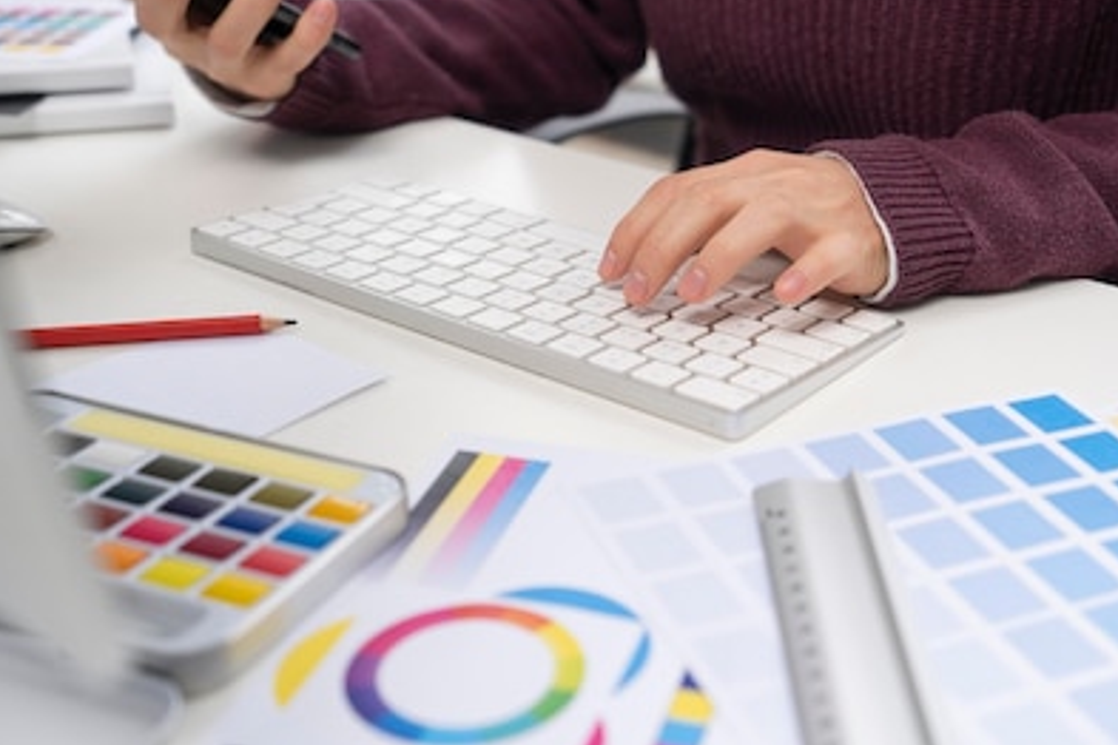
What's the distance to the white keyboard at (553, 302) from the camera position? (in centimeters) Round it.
I'd say 71 centimeters.
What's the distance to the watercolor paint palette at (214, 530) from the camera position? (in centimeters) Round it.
I'd say 56 centimeters.
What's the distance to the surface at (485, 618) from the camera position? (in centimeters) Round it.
I'd say 55 centimeters.
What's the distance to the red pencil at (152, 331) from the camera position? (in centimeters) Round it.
I'd say 70 centimeters.
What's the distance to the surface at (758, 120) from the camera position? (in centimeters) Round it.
I'd say 101 centimeters.
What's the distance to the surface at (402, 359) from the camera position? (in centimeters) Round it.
I'd say 69 centimeters.
